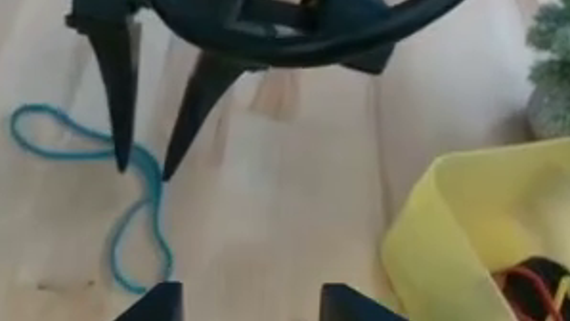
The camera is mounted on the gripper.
Question: What depth would a depth sensor at the camera report for the spot at <136, 75> (cm)? Return JSON.
Answer: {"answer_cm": 28.8}

Question: Range to the spot at <538, 184> (cm)? Return JSON.
Answer: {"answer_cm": 38.1}

Question: Report the depth value at the spot at <18, 224>. In cm, please. Return JSON.
Answer: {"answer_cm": 27.7}

Question: Distance from camera to the spot at <150, 295>: does it exceed 5 centimetres? Return JSON.
Answer: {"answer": true}

Question: Checking: how far is the spot at <475, 64> from my camera right now (cm)? Return JSON.
Answer: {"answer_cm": 49.6}

Question: the depth at the spot at <494, 10> (cm)? Return JSON.
Answer: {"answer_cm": 55.5}

